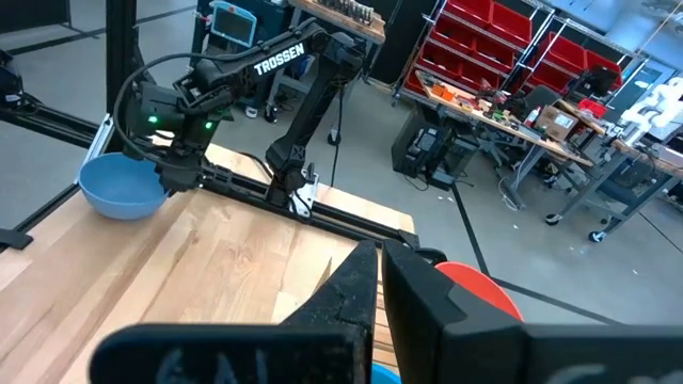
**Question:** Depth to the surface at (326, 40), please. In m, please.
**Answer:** 0.61 meters

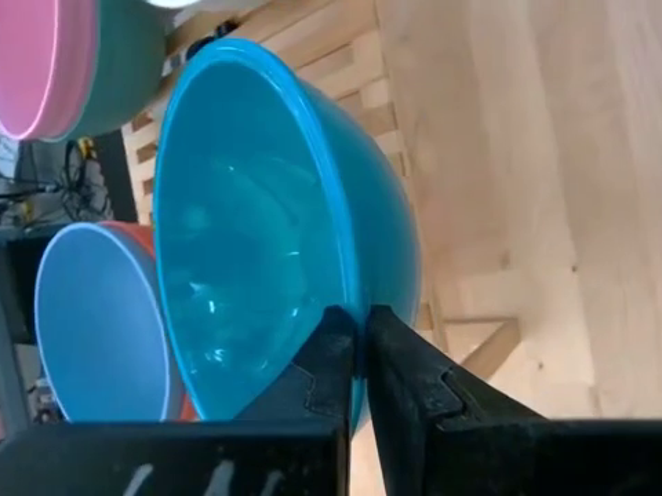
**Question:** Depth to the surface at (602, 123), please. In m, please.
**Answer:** 0.32 meters

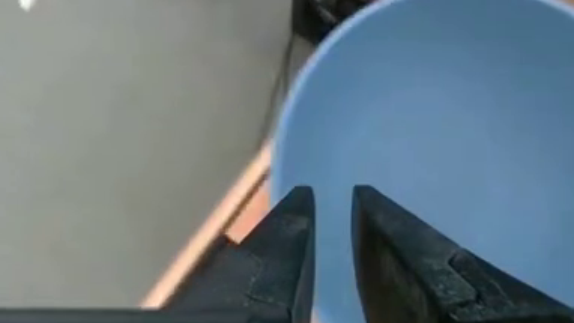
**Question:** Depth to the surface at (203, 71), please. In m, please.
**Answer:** 1.30 meters

